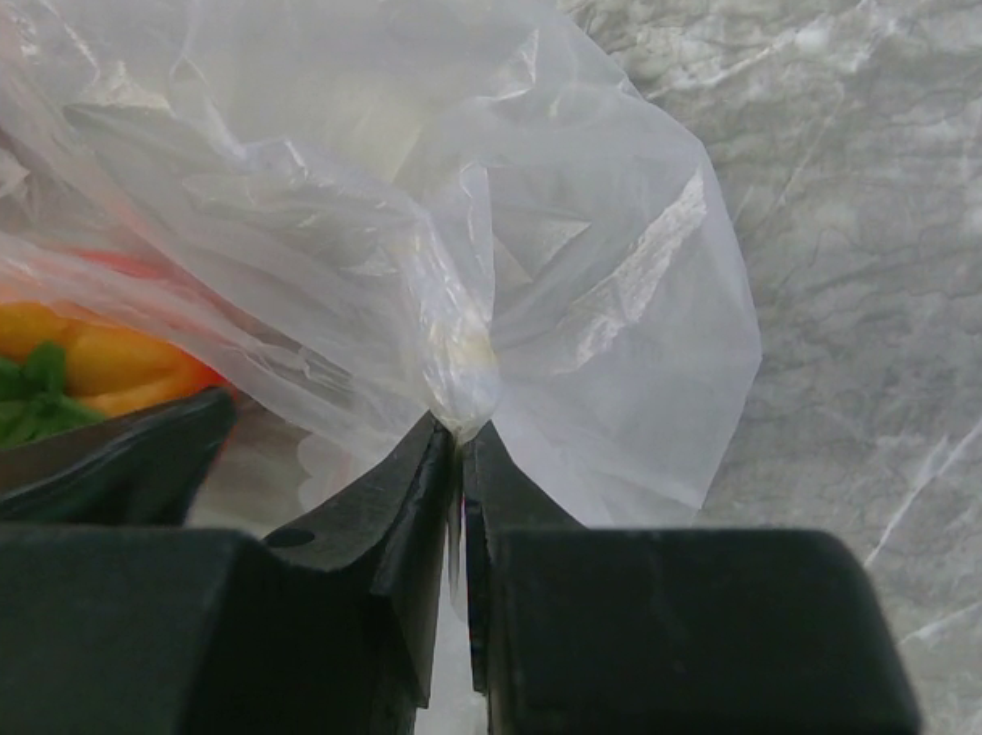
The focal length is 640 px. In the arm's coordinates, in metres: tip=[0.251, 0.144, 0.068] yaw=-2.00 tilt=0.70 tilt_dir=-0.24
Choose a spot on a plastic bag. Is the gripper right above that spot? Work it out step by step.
Plastic bag: at (418, 191)
Where the gripper would land: (492, 371)
Gap right in the image ≈ -0.024 m
Gap up in the image ≈ 0.056 m
Image right, in the arm's axes = (cos(yaw), sin(yaw)) = (cos(-2.00), sin(-2.00)) = (-0.416, -0.909)
Image up, in the arm's axes = (-sin(yaw), cos(yaw)) = (0.909, -0.416)
Move = gap right × image right + gap up × image up = -0.024 × (-0.416, -0.909) + 0.056 × (0.909, -0.416) = (0.061, -0.001) m
New position = tip + move = (0.251, 0.144) + (0.061, -0.001) = (0.312, 0.143) m
Length of the move = √(0.061² + (-0.001)²) = 0.061 m
Lined up (within 0.02 m)? 0.061 ≥ 0.02, so no
